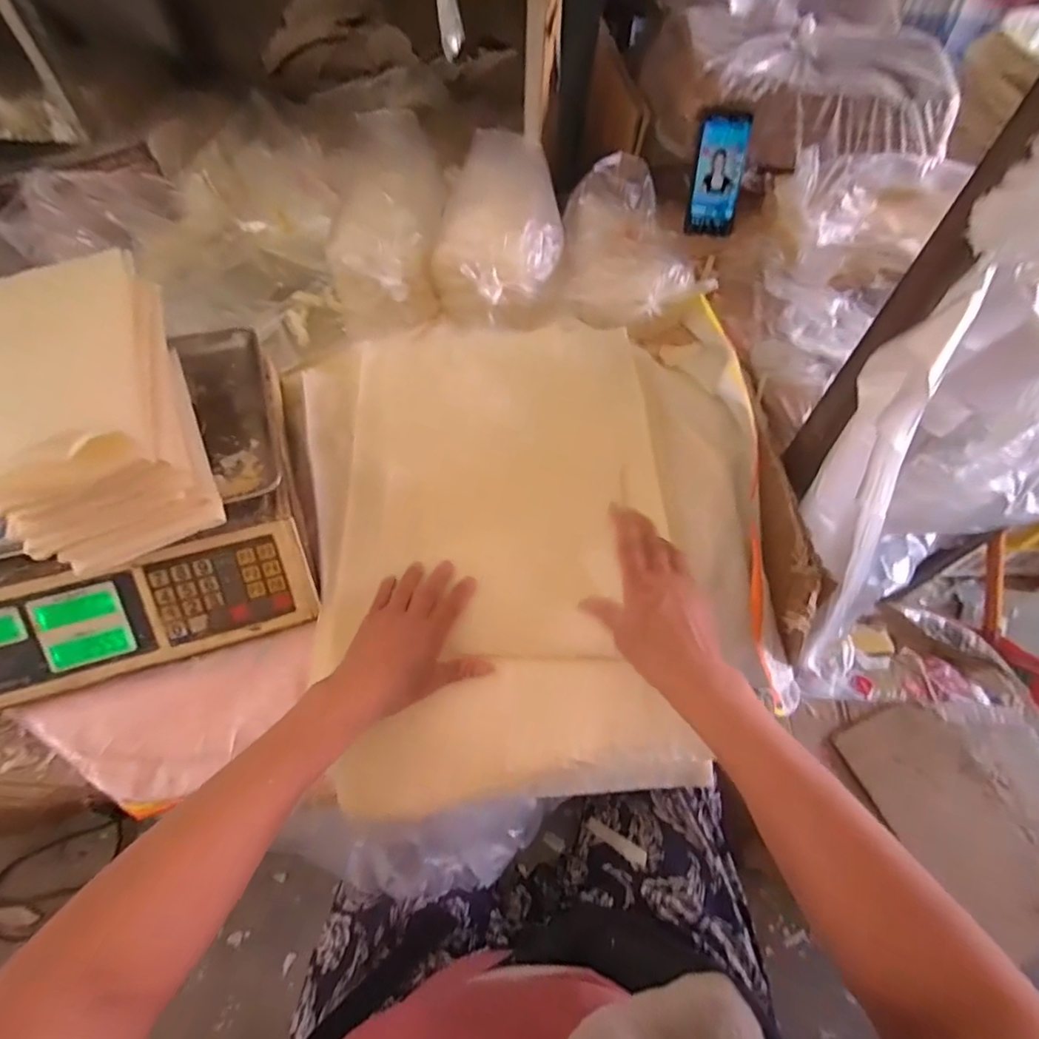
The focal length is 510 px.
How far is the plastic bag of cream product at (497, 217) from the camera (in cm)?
70.6
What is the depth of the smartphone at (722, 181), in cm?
77.5
